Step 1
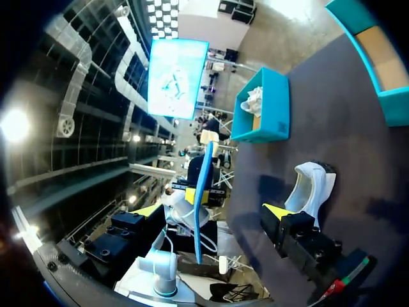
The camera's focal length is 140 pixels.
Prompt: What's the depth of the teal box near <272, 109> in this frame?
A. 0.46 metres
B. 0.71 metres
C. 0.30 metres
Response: A.

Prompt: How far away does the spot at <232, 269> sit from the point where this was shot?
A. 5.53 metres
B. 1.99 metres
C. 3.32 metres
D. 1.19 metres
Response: B.

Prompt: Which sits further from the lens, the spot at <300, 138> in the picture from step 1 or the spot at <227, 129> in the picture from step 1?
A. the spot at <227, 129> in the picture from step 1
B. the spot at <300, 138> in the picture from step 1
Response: A.

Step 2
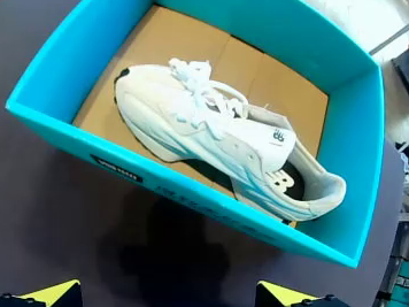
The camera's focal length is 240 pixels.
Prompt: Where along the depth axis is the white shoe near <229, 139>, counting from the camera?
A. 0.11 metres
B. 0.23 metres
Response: B.

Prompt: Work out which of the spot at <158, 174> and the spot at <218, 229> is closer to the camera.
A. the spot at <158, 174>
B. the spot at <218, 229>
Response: A.

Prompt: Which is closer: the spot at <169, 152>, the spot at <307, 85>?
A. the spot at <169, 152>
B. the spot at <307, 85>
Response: A.

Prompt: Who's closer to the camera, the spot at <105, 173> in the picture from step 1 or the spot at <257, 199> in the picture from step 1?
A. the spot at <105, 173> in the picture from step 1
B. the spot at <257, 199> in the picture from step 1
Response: B.

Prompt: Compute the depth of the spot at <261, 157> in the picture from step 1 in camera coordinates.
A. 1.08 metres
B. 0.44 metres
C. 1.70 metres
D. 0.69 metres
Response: D.

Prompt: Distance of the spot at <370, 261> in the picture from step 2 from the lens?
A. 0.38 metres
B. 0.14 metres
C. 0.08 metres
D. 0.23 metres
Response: A.

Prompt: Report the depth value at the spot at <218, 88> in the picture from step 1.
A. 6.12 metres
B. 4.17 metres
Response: A.

